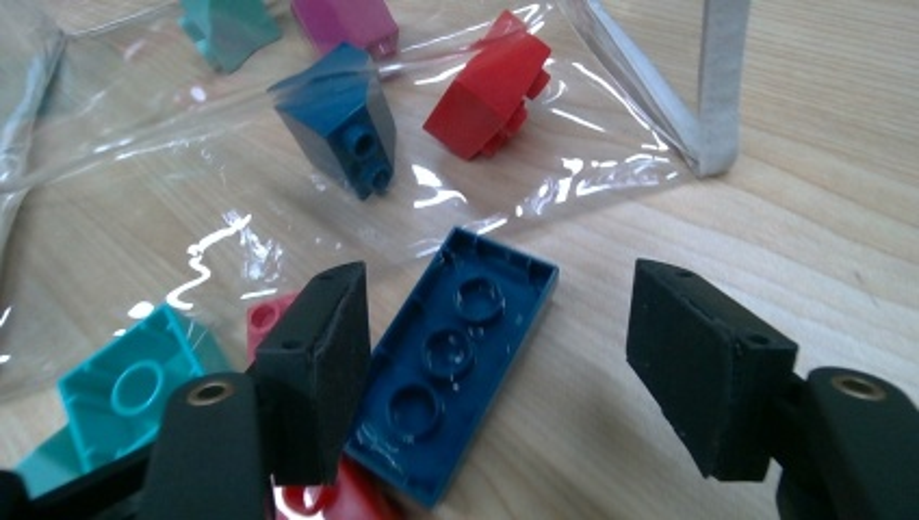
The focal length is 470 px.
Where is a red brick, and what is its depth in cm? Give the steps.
Location: (488, 98)
Endpoints: (453, 150), (534, 38)
Span in the image = √((534 − 453)² + (150 − 38)²) = 138 px
Actual span ≈ 4.1 cm
Depth = focal length × actual span / span in the image = 470 × 4.1 / 138 = 14.0 cm
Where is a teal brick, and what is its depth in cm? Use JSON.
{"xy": [124, 391], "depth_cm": 11.6}
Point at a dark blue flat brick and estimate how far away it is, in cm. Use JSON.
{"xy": [460, 358], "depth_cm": 11.8}
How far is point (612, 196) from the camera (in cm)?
14.4
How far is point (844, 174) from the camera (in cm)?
13.5
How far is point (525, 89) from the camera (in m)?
0.134
